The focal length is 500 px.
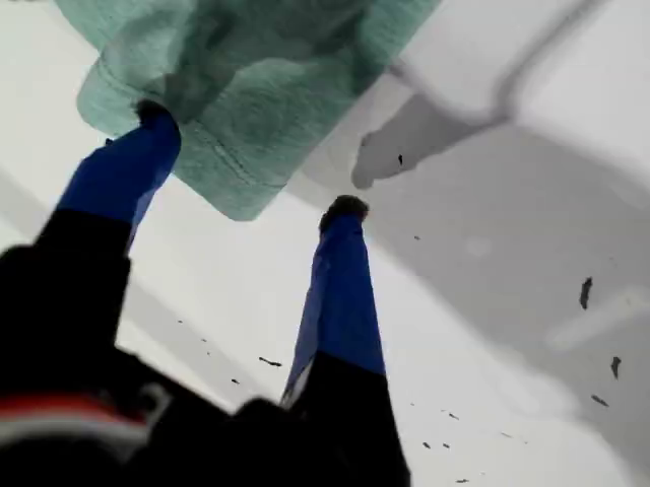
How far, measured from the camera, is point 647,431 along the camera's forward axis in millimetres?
166

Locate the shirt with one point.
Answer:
(253, 72)
